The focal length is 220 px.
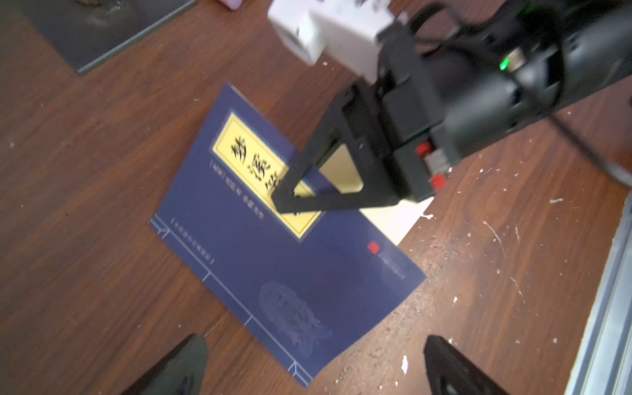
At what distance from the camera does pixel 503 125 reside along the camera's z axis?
0.111 m

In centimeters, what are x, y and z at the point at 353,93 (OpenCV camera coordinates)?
(2.1, -6.0, 12.4)

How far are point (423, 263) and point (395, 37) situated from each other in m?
0.181

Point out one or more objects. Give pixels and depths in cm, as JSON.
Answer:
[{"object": "yellow title label", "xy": [252, 160], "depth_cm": 15.9}]

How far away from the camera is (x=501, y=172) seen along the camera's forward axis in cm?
24.6

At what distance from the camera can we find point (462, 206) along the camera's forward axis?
232 millimetres

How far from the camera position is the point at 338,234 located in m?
0.150

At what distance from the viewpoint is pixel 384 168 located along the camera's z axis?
0.400ft

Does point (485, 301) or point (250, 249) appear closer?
point (250, 249)

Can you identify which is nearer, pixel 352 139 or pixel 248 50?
pixel 352 139

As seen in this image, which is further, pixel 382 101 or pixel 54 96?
pixel 54 96

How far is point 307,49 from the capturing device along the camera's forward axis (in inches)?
5.10

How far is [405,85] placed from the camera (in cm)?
10.0

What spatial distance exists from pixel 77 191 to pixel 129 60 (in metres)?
0.132

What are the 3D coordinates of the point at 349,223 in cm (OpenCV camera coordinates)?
(2.2, 1.0, 14.8)

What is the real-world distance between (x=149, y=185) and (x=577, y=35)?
286mm

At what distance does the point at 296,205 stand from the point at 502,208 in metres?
0.230

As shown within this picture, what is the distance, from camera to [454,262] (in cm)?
21.9
